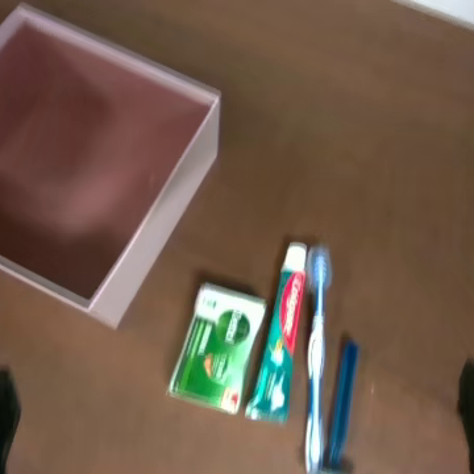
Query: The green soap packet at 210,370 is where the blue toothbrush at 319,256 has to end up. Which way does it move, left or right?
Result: Left
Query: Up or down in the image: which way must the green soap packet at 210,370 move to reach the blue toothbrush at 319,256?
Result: Up
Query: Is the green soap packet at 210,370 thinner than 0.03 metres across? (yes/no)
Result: No
